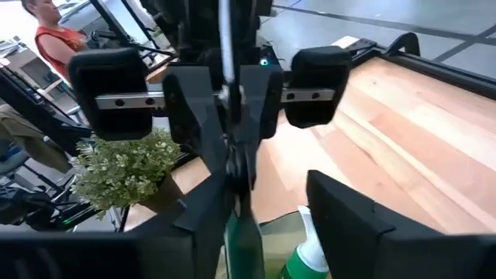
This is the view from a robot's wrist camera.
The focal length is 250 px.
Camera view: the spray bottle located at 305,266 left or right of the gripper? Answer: Right.
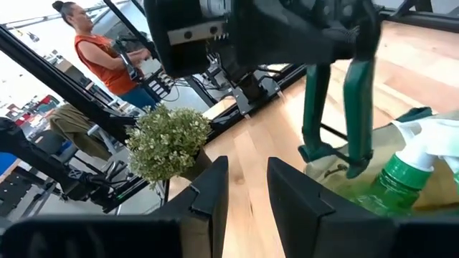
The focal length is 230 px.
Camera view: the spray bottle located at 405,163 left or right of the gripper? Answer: Right.
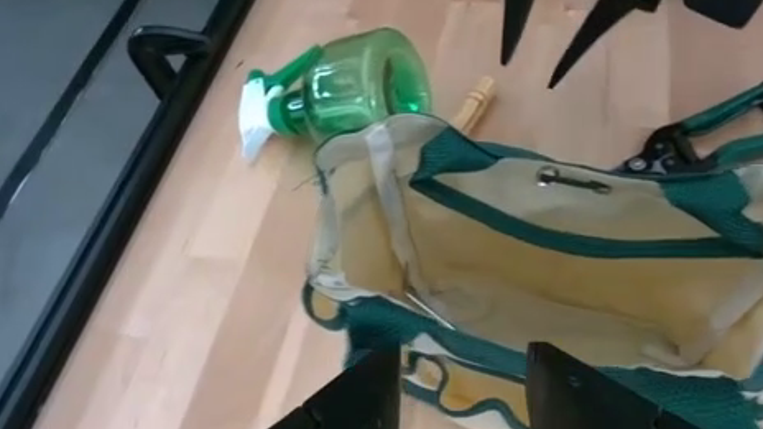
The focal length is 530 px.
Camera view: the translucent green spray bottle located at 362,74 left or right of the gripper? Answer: Left.
